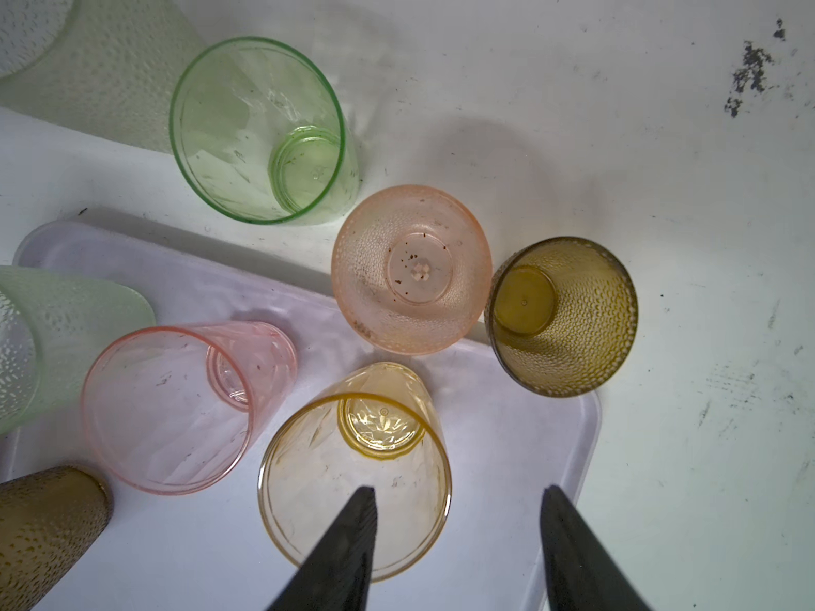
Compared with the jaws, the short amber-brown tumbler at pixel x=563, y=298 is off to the right.
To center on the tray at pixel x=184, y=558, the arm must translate left.
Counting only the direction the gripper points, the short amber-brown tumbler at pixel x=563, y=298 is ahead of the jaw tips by one hundred forty-eight millimetres.
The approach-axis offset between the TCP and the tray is eighty-three millimetres.
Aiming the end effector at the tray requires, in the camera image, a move down.
